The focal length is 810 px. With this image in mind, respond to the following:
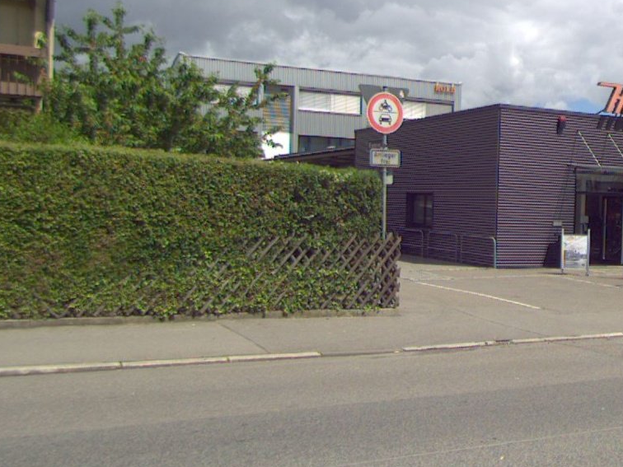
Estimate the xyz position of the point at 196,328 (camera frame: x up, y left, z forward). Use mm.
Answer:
(-1049, 1259, 9843)

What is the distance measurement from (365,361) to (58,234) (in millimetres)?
4167

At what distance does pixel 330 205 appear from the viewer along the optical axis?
1133 cm

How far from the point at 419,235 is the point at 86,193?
661 inches

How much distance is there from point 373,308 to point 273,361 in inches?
142

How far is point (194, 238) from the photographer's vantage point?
35.3 ft

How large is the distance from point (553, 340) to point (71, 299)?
225 inches

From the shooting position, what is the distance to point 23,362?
805 cm

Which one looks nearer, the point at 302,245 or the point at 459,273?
the point at 302,245

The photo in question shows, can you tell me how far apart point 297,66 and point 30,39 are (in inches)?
1542

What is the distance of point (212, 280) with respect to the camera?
1087 centimetres

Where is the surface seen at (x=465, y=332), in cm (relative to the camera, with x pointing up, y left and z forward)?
(-119, -191, 995)

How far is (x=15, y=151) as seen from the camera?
10002 millimetres

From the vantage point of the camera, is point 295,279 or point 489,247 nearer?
point 295,279

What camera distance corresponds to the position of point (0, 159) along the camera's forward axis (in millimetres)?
9981

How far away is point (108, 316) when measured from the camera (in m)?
10.5

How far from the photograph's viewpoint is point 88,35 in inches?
830

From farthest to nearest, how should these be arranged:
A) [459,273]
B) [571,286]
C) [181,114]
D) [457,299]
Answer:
[181,114]
[459,273]
[571,286]
[457,299]

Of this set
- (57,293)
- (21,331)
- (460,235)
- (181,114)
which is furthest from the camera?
(460,235)

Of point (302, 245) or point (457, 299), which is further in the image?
point (457, 299)

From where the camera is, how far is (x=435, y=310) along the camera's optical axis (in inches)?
452

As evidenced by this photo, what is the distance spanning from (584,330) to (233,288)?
4593mm

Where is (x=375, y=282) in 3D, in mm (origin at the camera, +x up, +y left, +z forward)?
(-708, -961, 12133)
